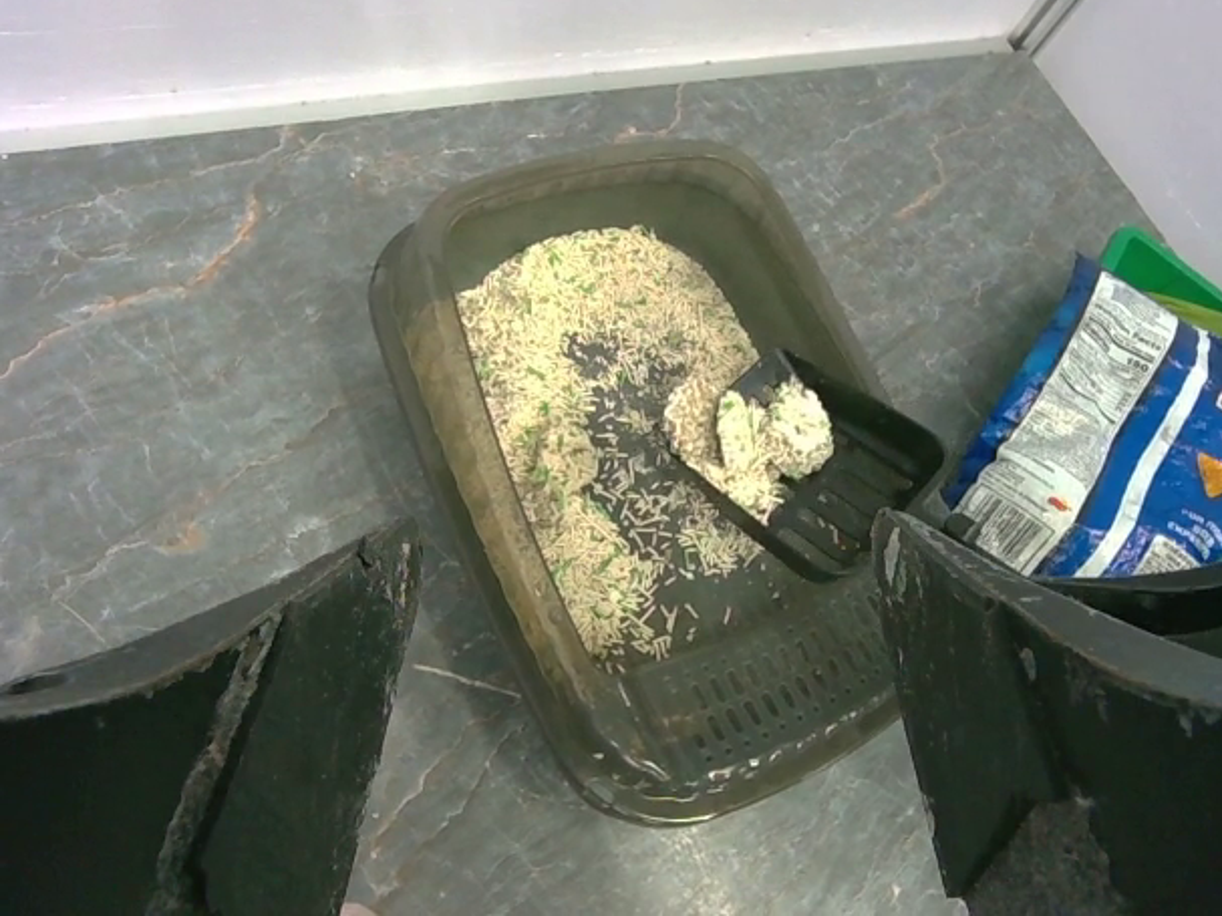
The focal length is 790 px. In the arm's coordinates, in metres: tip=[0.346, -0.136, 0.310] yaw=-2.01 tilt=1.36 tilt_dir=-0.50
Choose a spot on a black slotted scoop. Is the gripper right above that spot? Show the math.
Black slotted scoop: at (888, 458)
Where the gripper would land: (509, 738)
Offset right in the image ~ 0.173 m
Offset up in the image ~ 0.125 m
Image right, in the arm's axes = (cos(yaw), sin(yaw)) = (cos(-2.01), sin(-2.01)) = (-0.425, -0.905)
Image up, in the arm's axes = (-sin(yaw), cos(yaw)) = (0.905, -0.425)
Move = offset right * image right + offset up * image up = 0.173 * (-0.425, -0.905) + 0.125 * (0.905, -0.425) = (0.040, -0.210) m
New position = tip + move = (0.346, -0.136) + (0.040, -0.210) = (0.386, -0.346) m
Length of the move = sqrt(0.040**2 + (-0.210)**2) = 0.214 m
Lined up (within 0.02 m)? 0.214 >= 0.02, so no
